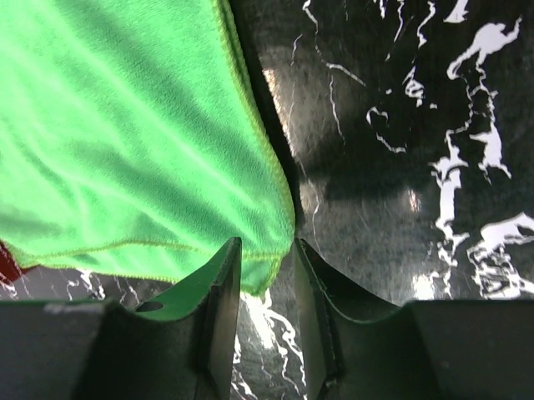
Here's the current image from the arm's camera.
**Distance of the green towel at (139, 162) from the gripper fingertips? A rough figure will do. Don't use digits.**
four inches

